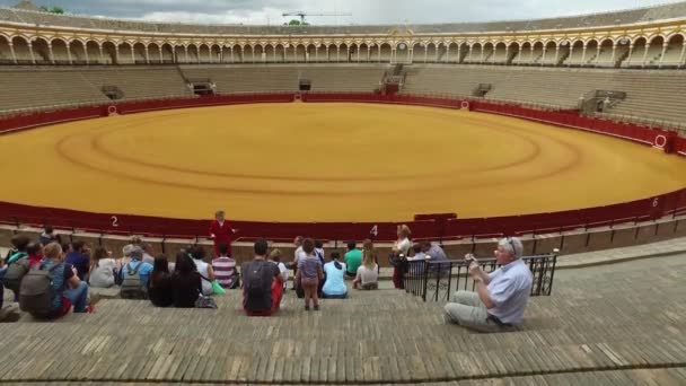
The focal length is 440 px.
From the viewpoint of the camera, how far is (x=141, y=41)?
60.3 metres

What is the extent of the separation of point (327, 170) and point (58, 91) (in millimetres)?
36663

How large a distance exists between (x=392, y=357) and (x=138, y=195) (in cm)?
1589

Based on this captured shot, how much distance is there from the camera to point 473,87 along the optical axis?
54125 millimetres

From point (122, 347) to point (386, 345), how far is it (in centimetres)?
246

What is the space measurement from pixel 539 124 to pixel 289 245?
1277 inches

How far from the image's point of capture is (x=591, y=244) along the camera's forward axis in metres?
13.0

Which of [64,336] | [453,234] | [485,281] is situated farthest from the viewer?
[453,234]

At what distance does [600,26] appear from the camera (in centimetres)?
5128

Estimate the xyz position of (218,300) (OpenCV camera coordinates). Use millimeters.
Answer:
(-2101, 1816, 7379)

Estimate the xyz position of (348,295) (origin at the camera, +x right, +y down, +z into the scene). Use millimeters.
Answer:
(99, 1984, 8508)

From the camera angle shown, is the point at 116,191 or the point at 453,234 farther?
the point at 116,191

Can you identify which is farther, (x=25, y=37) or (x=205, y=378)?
(x=25, y=37)

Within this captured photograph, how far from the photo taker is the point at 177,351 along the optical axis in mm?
3891

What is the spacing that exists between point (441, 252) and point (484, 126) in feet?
91.2

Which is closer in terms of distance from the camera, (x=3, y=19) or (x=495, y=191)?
(x=495, y=191)

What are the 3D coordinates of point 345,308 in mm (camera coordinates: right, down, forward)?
(46, 1869, 7078)

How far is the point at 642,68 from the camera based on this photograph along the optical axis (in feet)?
141

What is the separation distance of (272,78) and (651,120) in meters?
45.5

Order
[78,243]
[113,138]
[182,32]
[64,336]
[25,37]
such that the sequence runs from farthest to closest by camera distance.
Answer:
1. [182,32]
2. [25,37]
3. [113,138]
4. [78,243]
5. [64,336]

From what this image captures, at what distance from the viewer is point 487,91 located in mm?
52344

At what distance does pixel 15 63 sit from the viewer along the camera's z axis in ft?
152

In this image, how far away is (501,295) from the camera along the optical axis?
16.1 feet
